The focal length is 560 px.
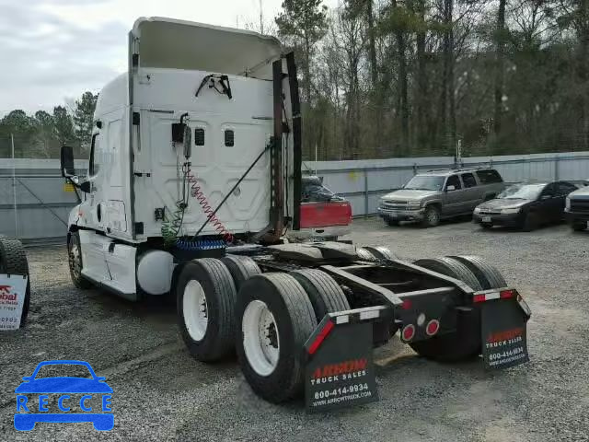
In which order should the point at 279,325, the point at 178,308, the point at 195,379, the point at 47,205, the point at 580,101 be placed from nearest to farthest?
the point at 279,325 → the point at 195,379 → the point at 178,308 → the point at 47,205 → the point at 580,101

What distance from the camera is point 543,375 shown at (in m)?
4.82

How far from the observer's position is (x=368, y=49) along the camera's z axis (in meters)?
35.3

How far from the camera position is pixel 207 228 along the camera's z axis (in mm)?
7012

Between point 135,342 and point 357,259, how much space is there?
2.54 m

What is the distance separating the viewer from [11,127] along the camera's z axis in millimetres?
22234

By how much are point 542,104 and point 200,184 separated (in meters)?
27.5

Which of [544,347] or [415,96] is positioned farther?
[415,96]

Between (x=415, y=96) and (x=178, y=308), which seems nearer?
(x=178, y=308)

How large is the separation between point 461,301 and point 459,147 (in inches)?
908

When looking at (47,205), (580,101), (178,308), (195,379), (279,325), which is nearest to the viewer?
(279,325)

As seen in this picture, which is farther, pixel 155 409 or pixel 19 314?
pixel 19 314

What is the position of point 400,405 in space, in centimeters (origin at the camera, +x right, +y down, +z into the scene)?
(80, 139, 421)

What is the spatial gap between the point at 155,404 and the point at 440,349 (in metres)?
2.50

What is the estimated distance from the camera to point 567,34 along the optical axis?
32.6 meters

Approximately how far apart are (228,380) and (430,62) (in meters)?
31.4

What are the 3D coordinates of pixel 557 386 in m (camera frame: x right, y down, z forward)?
(2.14, 1.35, 4.57)

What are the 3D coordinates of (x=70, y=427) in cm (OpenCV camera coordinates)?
(-156, 144, 390)

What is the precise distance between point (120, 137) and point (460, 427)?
5.02 m

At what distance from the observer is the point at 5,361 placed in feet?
17.8

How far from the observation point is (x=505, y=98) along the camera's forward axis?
2794 centimetres

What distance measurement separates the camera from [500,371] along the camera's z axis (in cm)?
486

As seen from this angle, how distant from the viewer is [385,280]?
5.34 metres
